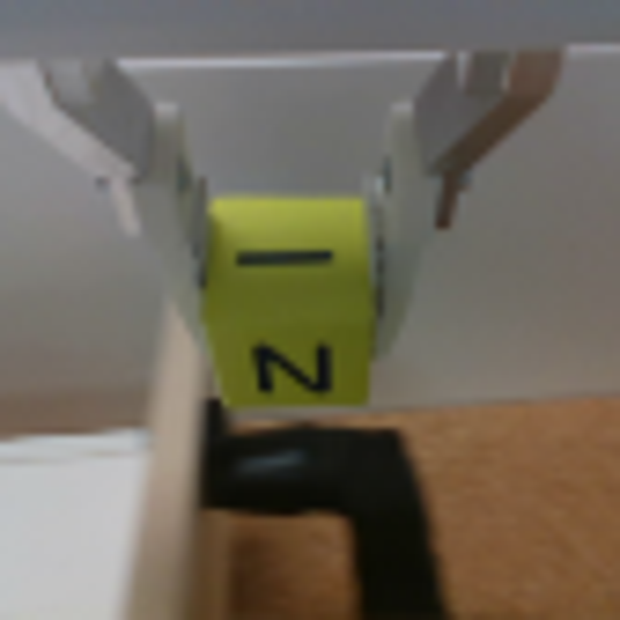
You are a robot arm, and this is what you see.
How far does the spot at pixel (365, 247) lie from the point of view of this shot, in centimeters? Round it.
18 cm
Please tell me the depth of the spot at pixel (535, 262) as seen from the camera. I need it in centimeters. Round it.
44 cm
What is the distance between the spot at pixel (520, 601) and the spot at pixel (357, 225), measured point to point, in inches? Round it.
12 in
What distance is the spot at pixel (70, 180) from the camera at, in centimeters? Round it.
38 cm
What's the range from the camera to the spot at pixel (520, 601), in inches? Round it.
16 in
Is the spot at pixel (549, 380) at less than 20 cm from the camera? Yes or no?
no
